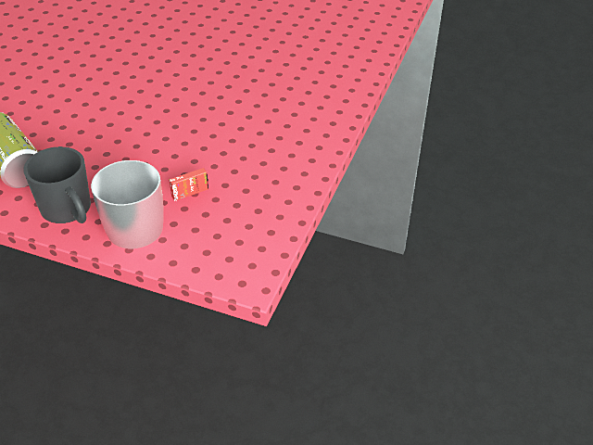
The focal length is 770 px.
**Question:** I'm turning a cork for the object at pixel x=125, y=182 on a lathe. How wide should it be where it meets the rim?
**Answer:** 0.09 m

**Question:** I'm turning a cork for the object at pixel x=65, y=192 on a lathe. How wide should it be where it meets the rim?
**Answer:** 0.07 m

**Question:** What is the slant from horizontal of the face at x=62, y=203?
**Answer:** 86 degrees

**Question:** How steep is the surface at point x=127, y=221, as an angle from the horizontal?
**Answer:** 88 degrees

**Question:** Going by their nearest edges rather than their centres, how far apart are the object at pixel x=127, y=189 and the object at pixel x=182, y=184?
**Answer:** 0.03 m

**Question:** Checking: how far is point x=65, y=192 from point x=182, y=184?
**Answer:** 0.16 m

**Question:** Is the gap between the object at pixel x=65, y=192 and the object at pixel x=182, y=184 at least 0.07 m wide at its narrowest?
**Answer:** Yes

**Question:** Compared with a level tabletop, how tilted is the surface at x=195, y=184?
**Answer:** 90 degrees

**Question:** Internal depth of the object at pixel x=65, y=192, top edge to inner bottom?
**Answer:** 0.07 m

